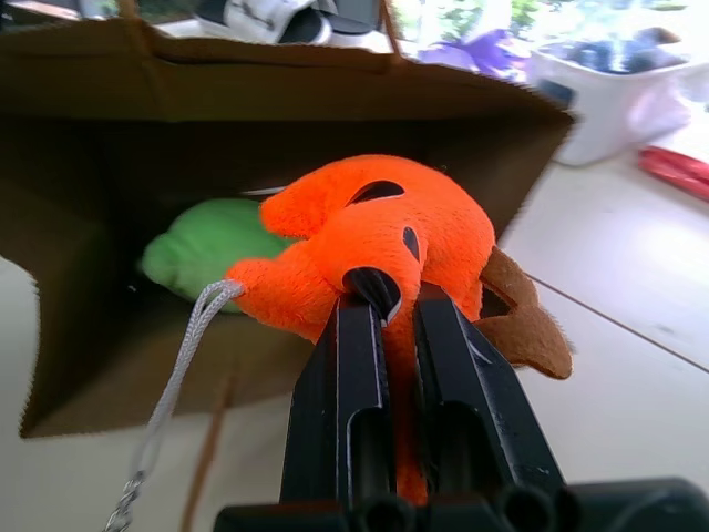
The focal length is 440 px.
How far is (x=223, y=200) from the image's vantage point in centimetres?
24.0

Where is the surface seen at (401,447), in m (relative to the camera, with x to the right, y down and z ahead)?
(0.009, 0.030, 0.074)

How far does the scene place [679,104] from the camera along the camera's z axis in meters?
0.46

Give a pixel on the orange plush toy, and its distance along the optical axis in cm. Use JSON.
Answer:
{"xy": [377, 237], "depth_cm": 9.4}

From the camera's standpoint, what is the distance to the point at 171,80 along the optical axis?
0.434 feet

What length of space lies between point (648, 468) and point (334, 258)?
0.20 m

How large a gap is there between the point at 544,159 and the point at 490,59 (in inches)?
14.84

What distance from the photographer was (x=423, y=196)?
0.12 m

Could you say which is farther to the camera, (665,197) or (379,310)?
(665,197)

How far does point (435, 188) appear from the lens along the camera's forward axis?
120 millimetres

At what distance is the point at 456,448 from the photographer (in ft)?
0.21

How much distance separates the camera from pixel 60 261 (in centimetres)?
17.5

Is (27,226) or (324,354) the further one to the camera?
(27,226)

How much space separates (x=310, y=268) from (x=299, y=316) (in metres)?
0.01

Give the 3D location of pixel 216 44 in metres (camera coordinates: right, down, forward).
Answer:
(-0.037, -0.061, 0.121)

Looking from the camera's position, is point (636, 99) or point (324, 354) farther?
point (636, 99)

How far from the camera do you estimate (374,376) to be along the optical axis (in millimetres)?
66
